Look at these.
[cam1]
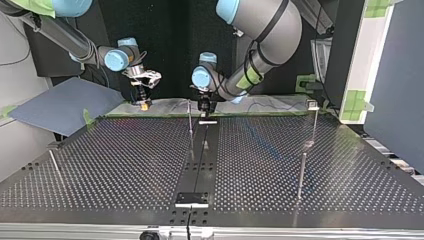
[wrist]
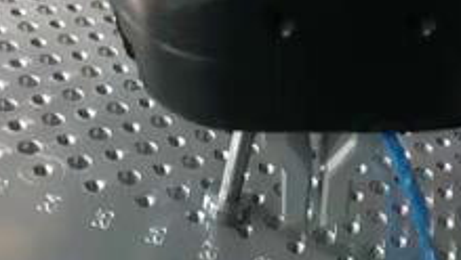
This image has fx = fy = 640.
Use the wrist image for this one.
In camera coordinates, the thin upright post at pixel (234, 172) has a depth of 23.3 cm.
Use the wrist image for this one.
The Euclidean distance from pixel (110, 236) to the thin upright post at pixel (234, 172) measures 4.9 cm.
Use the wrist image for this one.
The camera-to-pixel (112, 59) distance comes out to 31.3 cm.
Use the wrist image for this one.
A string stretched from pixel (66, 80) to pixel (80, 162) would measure 5.3 cm.
